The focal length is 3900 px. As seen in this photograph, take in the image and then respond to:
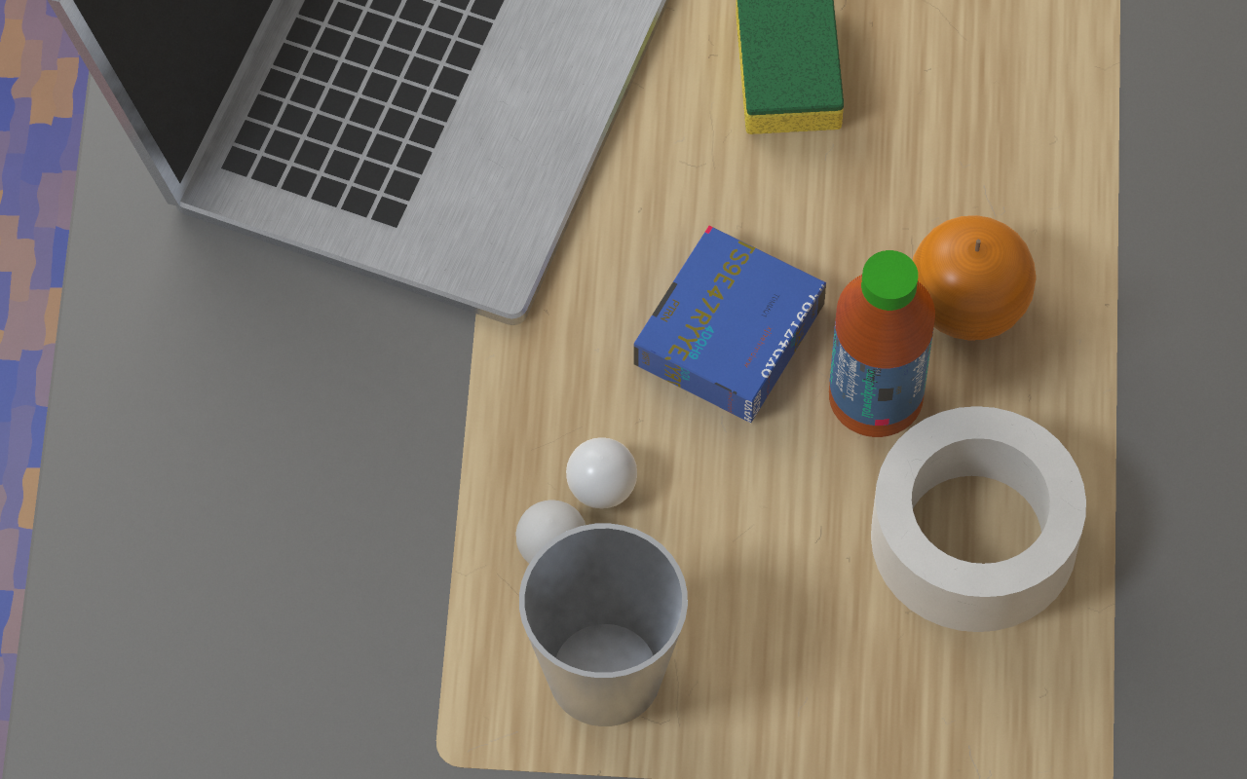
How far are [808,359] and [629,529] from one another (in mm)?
210

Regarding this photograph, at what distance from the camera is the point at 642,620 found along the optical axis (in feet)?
7.02

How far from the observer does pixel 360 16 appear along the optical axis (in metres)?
2.33

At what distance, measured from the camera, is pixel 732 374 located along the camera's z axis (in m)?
2.20

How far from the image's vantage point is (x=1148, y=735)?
2.13 meters

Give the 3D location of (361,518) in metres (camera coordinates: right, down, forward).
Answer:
(-0.147, 0.073, 2.193)

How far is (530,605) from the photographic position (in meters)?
2.08

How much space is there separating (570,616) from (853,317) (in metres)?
0.23

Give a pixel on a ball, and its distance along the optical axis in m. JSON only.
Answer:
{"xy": [601, 472], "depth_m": 2.163}

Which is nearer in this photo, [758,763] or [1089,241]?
[758,763]

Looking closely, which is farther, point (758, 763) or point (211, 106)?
point (211, 106)

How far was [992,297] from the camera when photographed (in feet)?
7.19

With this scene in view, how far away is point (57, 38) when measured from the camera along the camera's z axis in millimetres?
3173

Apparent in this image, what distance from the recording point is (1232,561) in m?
2.18

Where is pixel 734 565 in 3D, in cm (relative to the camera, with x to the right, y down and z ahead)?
(6.2, 9.8, 217.8)

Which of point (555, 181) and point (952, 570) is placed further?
point (555, 181)

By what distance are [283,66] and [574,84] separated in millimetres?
173

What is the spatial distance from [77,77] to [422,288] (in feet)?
3.23
